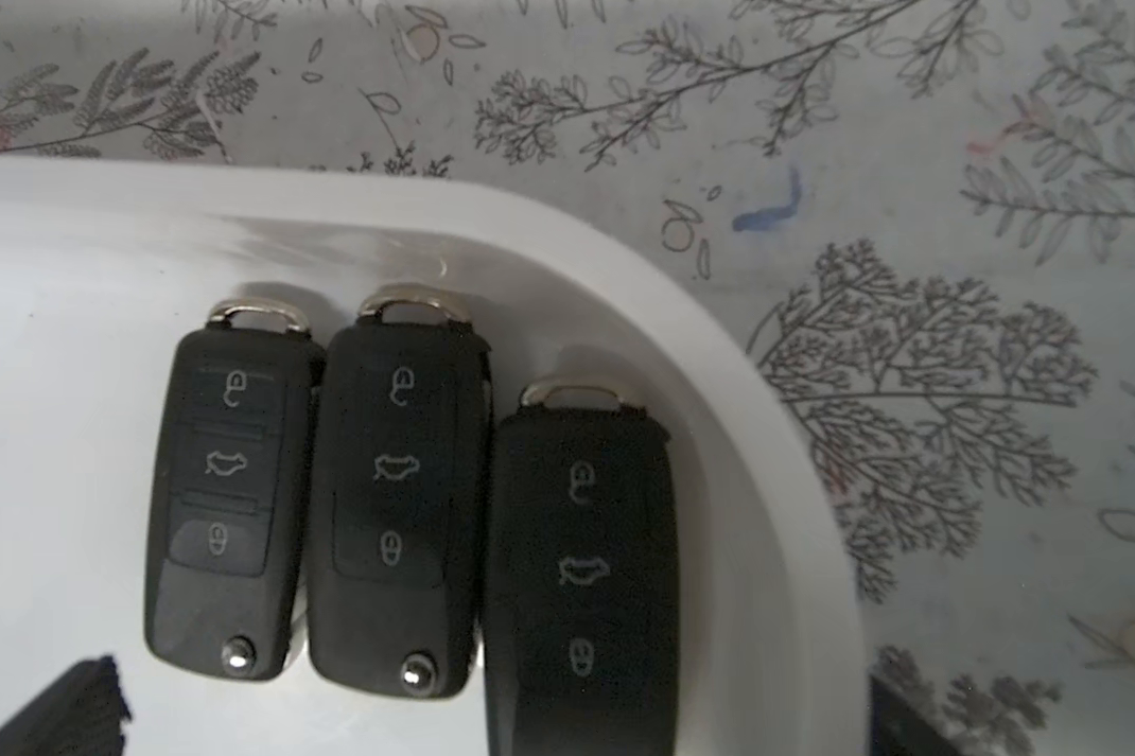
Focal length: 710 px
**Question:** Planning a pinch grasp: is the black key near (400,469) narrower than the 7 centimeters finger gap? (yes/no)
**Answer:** Yes.

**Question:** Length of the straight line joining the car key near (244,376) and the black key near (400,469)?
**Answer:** I'd say 3.6 centimeters.

